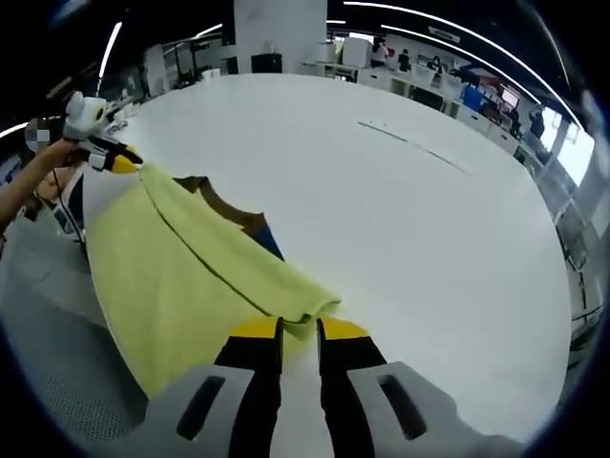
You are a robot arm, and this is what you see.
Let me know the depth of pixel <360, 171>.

27.7 centimeters.

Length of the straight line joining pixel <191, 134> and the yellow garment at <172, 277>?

37.8 centimeters.

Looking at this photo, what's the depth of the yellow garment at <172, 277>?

15.8 centimeters.

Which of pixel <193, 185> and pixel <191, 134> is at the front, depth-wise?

Pixel <193, 185>.

